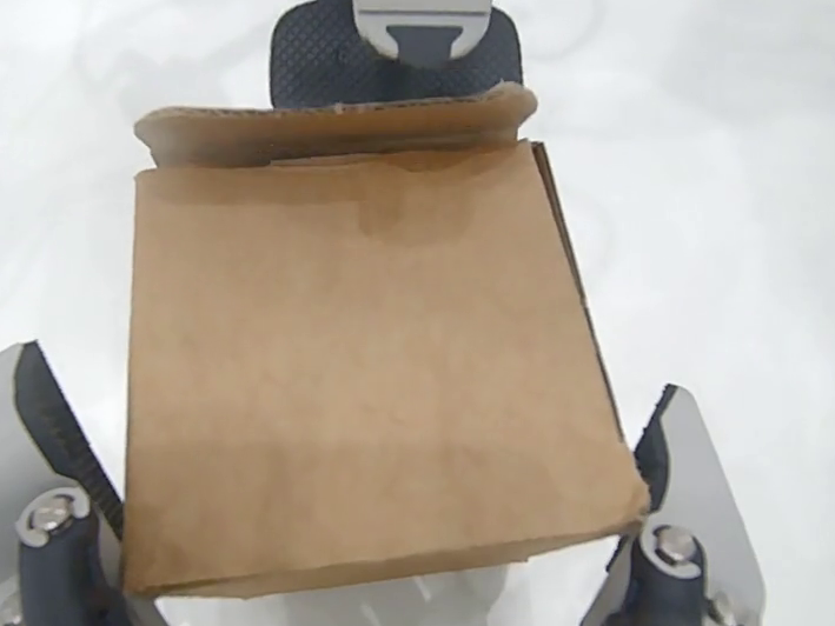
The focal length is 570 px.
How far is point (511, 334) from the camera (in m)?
0.096
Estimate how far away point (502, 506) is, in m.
0.086
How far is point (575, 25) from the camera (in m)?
0.249
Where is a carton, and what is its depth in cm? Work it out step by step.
Location: (358, 355)
Endpoints: (128, 358), (591, 326)
Span in the image = sqrt((591 - 128)^2 + (358 - 326)^2) = 464 px
Actual span ≈ 7.9 cm
Depth = focal length * actual span / span in the image = 570 * 7.9 / 464 = 9.7 cm
